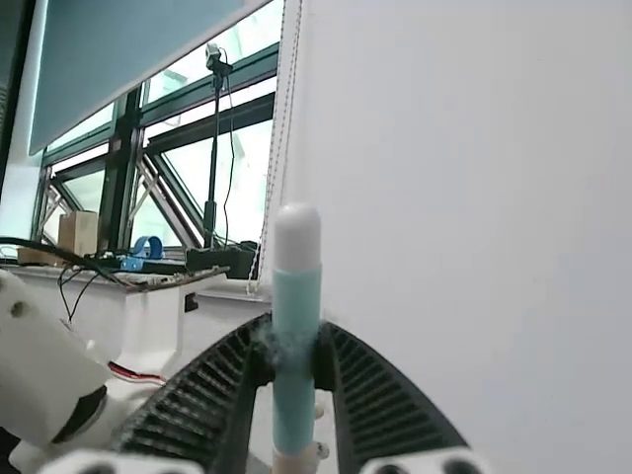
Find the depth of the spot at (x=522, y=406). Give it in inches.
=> 16.4 inches
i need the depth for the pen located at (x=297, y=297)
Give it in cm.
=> 11.9 centimetres
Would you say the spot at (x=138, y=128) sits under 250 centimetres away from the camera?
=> yes
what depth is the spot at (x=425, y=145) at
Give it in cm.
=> 53.2 centimetres
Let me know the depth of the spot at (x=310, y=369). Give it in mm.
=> 126 millimetres
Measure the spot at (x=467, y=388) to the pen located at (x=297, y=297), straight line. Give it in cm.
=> 39.4 centimetres
